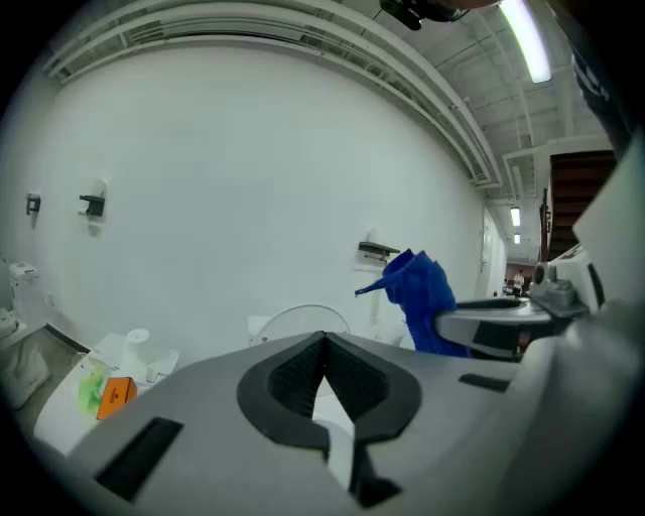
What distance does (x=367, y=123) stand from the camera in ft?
2.998

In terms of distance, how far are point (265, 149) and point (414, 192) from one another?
3.840 ft

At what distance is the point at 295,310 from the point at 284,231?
455 millimetres

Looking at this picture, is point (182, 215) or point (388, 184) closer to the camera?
point (182, 215)

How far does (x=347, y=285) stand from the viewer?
3.029 ft

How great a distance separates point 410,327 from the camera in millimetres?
120

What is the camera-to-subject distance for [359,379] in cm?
6.9

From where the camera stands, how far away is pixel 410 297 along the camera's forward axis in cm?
11.6

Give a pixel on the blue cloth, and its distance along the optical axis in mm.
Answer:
(422, 297), 113 mm

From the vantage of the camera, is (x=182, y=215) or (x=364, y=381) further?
(x=182, y=215)

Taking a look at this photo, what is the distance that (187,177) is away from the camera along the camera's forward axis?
0.564m

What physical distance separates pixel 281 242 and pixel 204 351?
2.469ft

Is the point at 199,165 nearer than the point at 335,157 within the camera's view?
Yes

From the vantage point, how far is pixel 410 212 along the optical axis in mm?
1101

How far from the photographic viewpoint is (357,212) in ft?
3.004

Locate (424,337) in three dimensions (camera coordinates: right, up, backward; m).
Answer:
(0.093, -0.071, -0.111)

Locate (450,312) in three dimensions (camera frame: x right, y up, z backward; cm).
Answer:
(11.3, -4.8, -10.4)

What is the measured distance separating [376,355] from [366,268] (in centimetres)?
93.5
